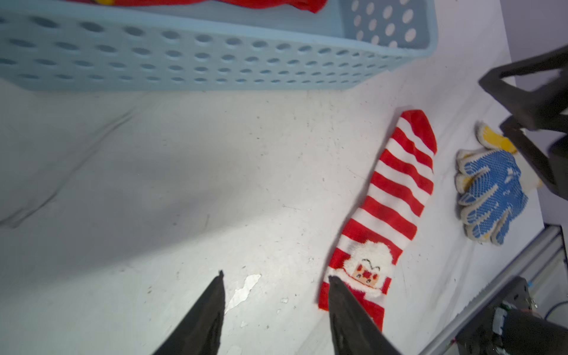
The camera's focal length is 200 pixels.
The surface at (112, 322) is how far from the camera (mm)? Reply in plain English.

Maybe 136mm.

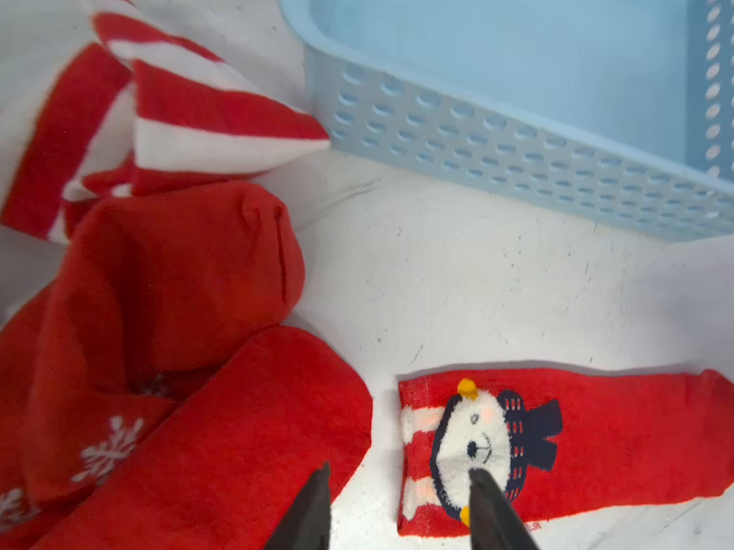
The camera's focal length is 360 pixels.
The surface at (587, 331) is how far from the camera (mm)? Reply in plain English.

Maybe 220mm.

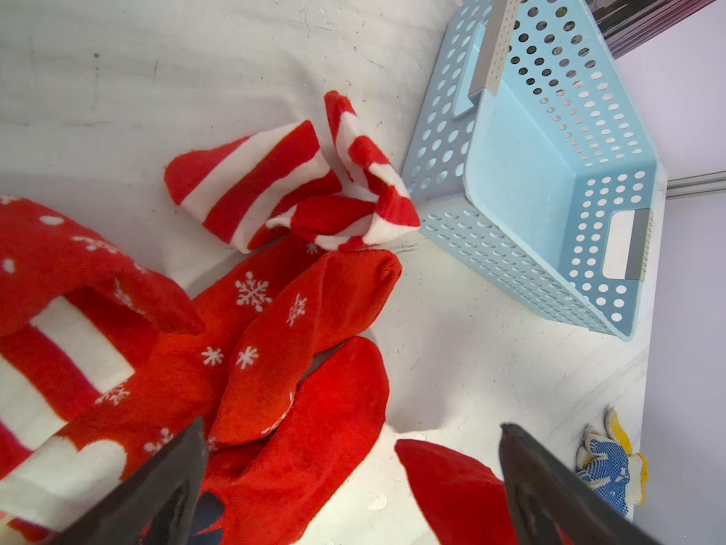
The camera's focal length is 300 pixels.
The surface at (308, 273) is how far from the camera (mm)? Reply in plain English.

Maybe 157mm.

